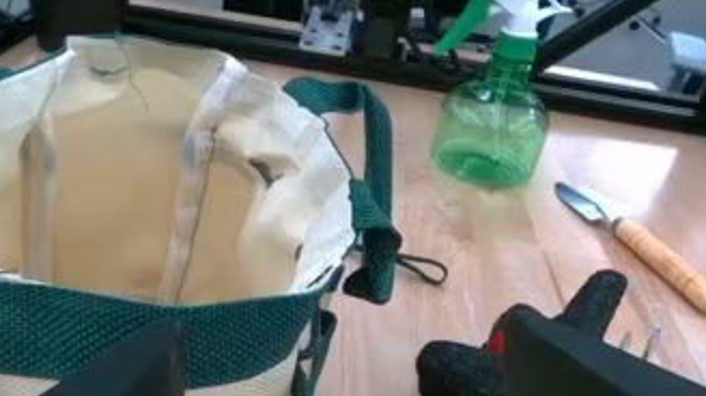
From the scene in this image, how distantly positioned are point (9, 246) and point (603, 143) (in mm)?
591

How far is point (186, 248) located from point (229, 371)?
7.35 inches

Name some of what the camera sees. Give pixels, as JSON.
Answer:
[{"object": "bag", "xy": [128, 289]}]

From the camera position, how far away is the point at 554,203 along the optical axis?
0.568 metres

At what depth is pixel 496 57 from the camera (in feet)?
1.834

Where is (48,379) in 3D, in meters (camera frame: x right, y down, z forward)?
(-0.061, 0.037, 0.133)

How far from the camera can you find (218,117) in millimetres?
290

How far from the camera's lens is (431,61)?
0.784 m

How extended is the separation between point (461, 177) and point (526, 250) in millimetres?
107

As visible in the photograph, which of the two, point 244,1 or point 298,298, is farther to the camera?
point 244,1

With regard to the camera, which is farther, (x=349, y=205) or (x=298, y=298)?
(x=349, y=205)

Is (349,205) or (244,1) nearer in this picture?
(349,205)

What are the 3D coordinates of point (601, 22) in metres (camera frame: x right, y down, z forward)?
(0.251, -0.179, 0.748)

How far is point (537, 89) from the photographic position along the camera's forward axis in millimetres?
773

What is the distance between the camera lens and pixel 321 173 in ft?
0.725

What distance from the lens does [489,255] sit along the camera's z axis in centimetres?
48.1

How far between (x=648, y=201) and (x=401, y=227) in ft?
0.786

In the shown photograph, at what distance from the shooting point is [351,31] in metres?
0.819
